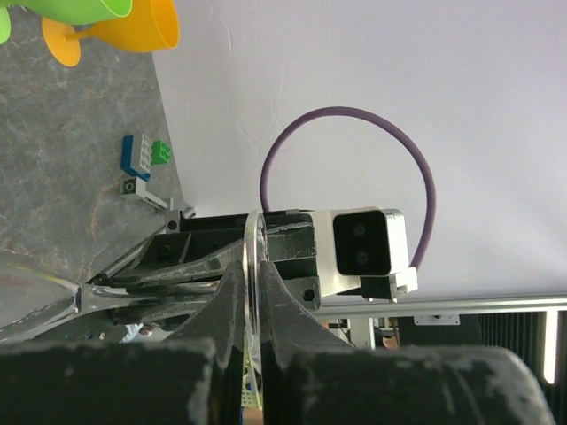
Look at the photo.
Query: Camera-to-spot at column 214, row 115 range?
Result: around 34.2 inches
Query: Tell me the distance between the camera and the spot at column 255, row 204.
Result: around 36.0 inches
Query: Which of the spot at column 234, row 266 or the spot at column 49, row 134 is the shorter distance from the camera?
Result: the spot at column 234, row 266
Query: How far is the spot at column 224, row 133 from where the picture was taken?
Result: around 34.5 inches
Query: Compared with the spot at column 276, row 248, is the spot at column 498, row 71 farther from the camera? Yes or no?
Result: yes
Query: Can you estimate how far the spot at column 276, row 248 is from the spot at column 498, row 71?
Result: around 29.2 inches
